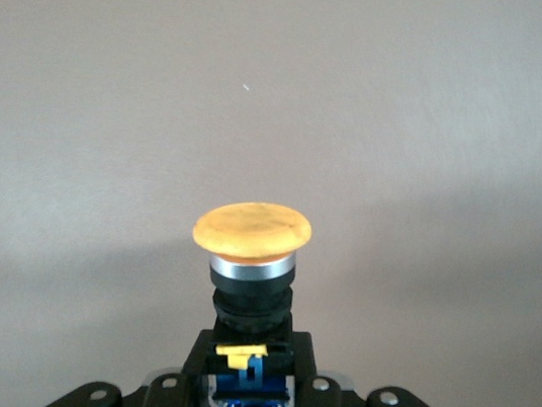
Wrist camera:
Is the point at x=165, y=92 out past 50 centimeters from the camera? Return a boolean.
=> False
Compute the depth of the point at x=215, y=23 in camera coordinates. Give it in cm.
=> 29.3 centimeters
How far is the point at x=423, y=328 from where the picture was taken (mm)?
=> 287 millimeters
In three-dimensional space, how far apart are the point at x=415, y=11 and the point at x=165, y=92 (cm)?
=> 19.1 centimeters
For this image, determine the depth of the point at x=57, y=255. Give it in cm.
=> 30.6 centimeters
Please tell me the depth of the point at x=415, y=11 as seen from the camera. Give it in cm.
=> 28.3 centimeters
